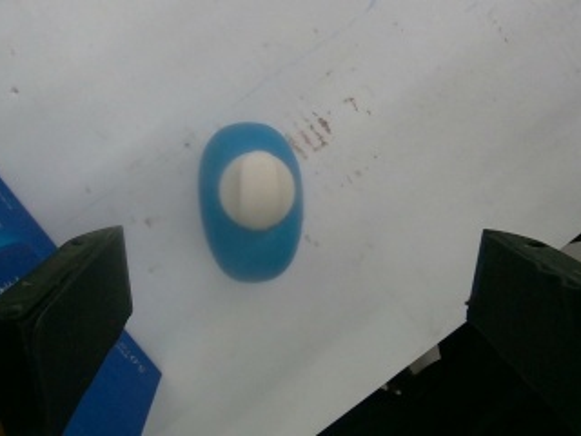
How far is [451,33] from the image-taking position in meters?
0.383

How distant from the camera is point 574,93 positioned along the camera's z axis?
41.0cm

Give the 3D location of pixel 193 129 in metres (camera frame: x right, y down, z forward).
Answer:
(-0.086, -0.078, 0.343)

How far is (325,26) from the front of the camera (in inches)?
14.18

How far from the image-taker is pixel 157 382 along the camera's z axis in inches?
12.91

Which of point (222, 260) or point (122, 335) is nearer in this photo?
point (222, 260)

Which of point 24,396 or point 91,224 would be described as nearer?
point 24,396

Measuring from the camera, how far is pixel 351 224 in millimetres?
375

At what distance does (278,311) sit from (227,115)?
0.606 feet

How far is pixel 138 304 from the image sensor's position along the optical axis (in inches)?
13.47

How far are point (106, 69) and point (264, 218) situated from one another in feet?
0.827

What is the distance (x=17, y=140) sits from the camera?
1.036 ft

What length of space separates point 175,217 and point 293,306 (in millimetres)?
136

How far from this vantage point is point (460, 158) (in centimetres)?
39.1

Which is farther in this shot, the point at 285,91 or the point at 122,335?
the point at 285,91

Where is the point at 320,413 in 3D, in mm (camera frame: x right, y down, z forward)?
(28, 188, 381)

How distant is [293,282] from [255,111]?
0.159 meters

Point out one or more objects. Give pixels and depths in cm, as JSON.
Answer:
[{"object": "bottle", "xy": [251, 204], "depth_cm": 16.2}]
